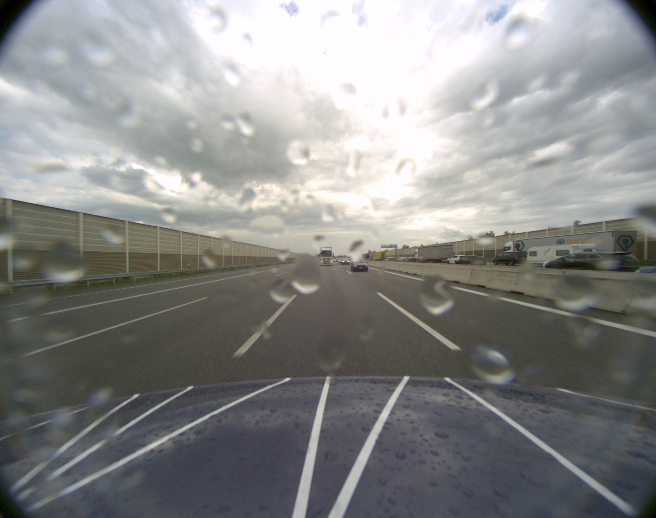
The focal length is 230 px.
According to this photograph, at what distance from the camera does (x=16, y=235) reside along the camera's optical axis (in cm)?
1429

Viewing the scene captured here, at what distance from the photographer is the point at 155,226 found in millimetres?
25476

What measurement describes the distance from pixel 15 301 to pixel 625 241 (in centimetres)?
5099

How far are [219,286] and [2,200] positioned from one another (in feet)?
43.6

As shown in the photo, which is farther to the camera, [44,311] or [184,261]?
[184,261]

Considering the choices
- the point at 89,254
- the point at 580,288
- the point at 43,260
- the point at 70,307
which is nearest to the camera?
the point at 580,288

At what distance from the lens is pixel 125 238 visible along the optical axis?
71.5ft

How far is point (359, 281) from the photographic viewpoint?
15.6 metres

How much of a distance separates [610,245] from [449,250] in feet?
82.0

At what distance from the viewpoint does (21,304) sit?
10439 millimetres

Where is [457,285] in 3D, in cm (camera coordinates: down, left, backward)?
(126, -669, -1202)

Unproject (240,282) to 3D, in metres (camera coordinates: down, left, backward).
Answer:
(1.55, 6.44, -16.73)

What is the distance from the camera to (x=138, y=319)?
6868mm

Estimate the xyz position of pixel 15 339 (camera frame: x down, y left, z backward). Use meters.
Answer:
(1.80, 7.23, -5.31)

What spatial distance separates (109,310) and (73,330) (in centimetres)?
274

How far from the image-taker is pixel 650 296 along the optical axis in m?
5.00

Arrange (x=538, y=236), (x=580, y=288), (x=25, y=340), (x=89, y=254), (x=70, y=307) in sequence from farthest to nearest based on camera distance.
(x=538, y=236) → (x=89, y=254) → (x=70, y=307) → (x=580, y=288) → (x=25, y=340)

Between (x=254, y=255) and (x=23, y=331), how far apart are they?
55.2 m

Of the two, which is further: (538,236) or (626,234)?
(538,236)

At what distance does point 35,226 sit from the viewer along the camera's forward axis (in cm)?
1518

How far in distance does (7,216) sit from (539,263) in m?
46.7

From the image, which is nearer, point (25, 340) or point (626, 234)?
point (25, 340)

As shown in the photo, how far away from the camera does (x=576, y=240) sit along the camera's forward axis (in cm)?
2977
